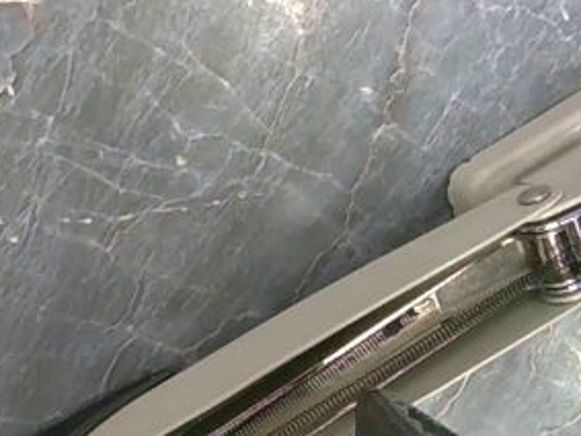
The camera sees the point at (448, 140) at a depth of 18.3cm.
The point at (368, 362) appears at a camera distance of 15.9cm.
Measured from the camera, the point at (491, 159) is 18.5cm away.
